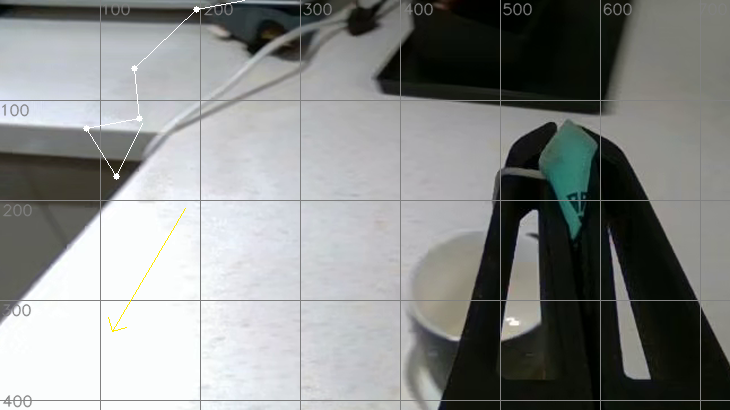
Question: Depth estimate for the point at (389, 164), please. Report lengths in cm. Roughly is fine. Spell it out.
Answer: Sixty-nine centimetres.

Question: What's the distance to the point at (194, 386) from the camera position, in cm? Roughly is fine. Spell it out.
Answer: Fifty-two centimetres.

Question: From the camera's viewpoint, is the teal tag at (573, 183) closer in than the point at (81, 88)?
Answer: Yep.

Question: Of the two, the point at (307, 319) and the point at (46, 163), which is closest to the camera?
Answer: The point at (307, 319).

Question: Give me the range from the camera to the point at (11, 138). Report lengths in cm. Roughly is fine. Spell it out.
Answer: Eighty-seven centimetres.

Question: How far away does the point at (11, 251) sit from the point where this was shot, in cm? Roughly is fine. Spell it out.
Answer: One hundred four centimetres.

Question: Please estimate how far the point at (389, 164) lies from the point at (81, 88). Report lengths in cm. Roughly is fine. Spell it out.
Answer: Forty centimetres.

